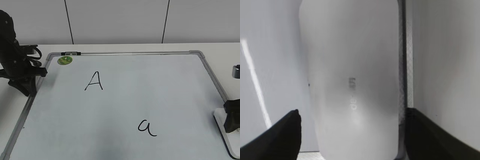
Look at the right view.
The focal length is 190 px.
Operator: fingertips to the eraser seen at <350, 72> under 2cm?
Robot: no
